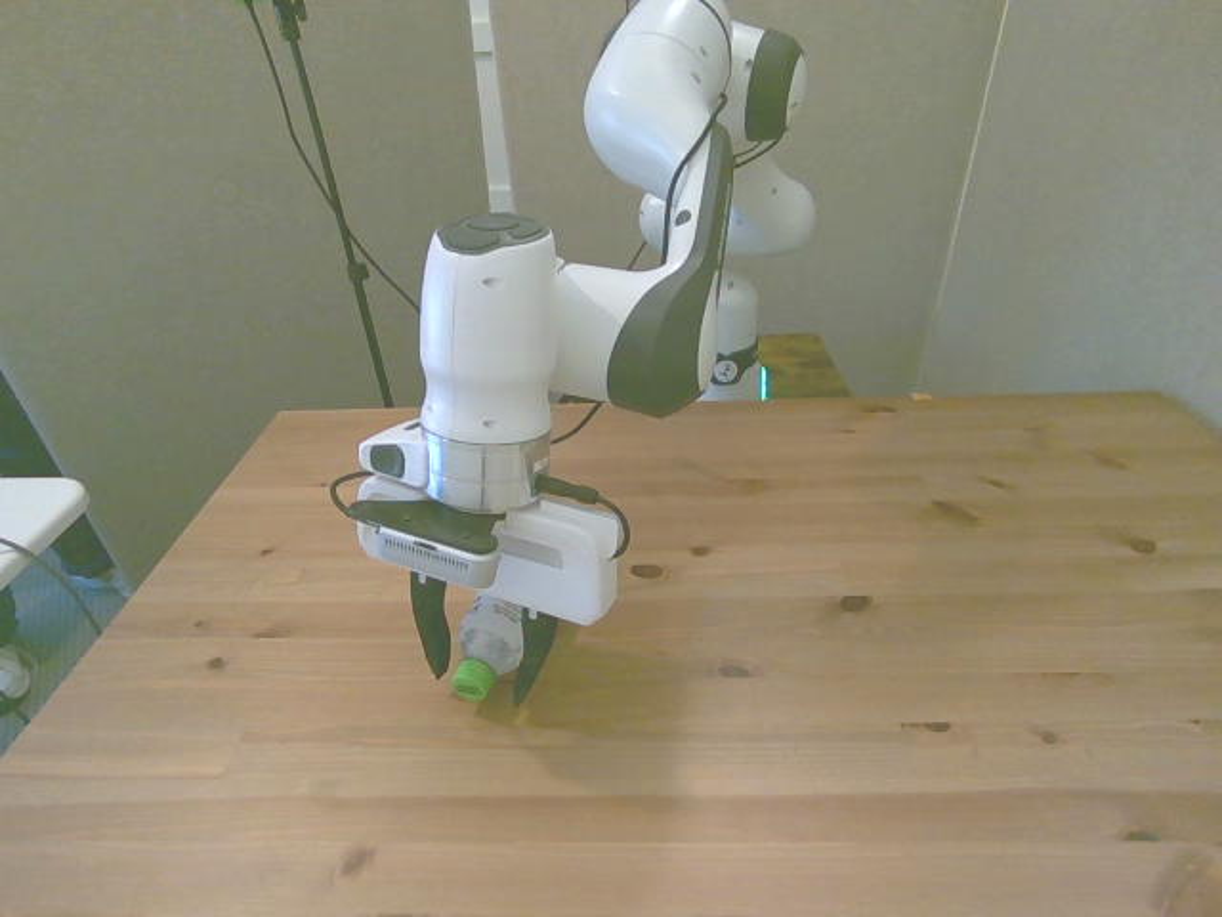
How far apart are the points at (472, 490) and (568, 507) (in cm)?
6.5
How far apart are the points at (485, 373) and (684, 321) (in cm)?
13.6
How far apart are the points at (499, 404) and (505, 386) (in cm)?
1.2
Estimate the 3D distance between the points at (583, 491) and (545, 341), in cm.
10.1
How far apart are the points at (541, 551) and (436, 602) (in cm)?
12.7
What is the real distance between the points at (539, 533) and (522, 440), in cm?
6.5
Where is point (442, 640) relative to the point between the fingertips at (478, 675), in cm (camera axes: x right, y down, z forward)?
-3.2, -2.4, 1.3
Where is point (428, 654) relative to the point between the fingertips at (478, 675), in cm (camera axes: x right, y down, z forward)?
-3.9, -1.7, -0.1
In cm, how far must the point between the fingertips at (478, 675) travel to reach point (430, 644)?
4.5
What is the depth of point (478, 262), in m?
0.427
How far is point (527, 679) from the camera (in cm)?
55.2
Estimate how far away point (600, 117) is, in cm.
60.5
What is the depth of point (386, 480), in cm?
52.2
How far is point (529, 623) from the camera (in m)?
0.533
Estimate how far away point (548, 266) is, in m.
0.451
